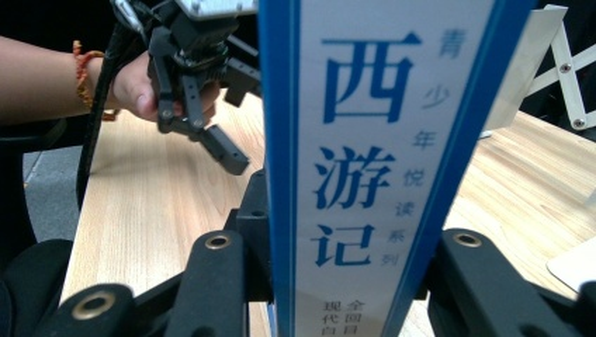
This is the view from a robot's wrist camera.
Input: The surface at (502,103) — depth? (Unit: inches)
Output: 14.0 inches, roughly.
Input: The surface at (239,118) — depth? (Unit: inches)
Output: 17.6 inches, roughly.
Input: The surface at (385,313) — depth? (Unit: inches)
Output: 3.0 inches, roughly.
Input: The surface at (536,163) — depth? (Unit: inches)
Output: 14.0 inches, roughly.
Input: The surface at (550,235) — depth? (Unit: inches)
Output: 10.5 inches, roughly.
